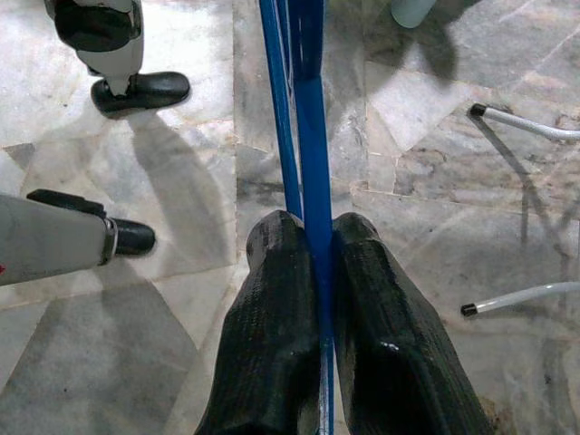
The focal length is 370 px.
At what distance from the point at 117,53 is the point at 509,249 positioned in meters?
0.94

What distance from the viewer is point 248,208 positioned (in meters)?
0.79

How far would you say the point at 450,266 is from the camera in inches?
34.47

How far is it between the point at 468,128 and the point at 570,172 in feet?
1.03

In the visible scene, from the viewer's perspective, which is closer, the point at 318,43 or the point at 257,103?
the point at 318,43

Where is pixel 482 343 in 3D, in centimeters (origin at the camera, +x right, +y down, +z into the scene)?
(46.8, 31.7, 88.2)

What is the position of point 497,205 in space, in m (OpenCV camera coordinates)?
(0.519, -0.020, 0.910)

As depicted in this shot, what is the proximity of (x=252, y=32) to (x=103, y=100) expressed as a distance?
0.35 meters

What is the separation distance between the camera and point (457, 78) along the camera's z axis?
2.986ft

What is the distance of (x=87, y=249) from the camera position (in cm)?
39.6

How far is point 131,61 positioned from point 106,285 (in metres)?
0.45

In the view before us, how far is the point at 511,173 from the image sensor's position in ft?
3.03

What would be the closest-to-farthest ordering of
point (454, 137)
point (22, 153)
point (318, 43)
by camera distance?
point (318, 43)
point (22, 153)
point (454, 137)

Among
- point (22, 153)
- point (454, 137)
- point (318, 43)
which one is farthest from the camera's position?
point (454, 137)

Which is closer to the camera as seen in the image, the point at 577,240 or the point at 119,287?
the point at 119,287

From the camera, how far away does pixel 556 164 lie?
3.117 ft

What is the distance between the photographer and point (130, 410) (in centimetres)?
75.0

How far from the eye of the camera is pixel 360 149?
85.2 cm

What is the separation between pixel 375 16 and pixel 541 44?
1.516 feet

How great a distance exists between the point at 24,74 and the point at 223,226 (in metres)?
0.50

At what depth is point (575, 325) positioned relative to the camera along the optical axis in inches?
36.63

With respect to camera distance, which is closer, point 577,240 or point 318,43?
point 318,43

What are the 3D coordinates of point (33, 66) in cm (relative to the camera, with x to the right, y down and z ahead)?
(-51.6, -29.5, 73.7)
